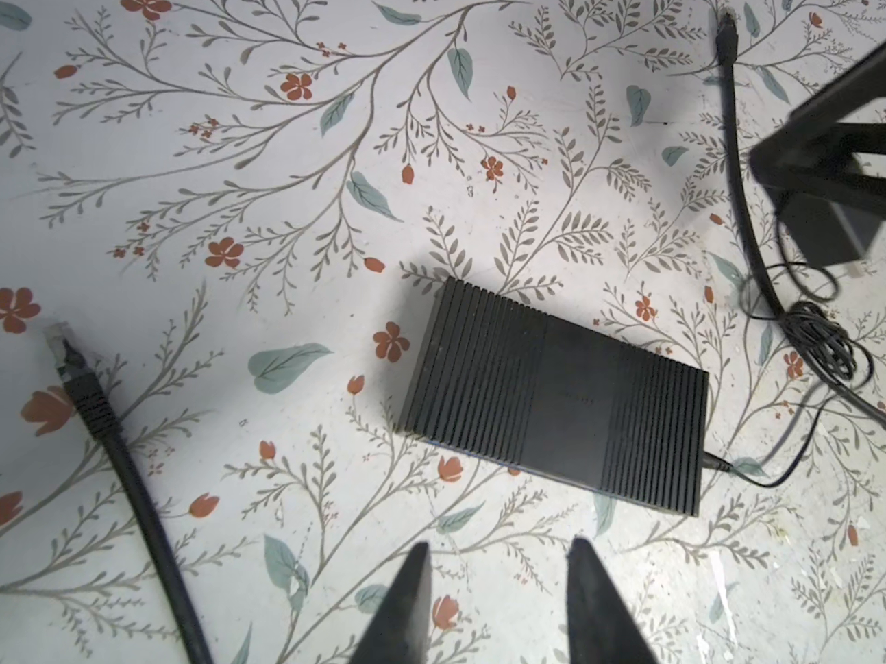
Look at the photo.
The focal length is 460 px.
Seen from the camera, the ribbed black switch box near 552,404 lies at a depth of 0.205 meters.
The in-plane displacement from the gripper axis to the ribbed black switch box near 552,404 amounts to 0.026 meters to the right and 0.042 meters down.
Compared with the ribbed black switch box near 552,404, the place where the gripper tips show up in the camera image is lower.
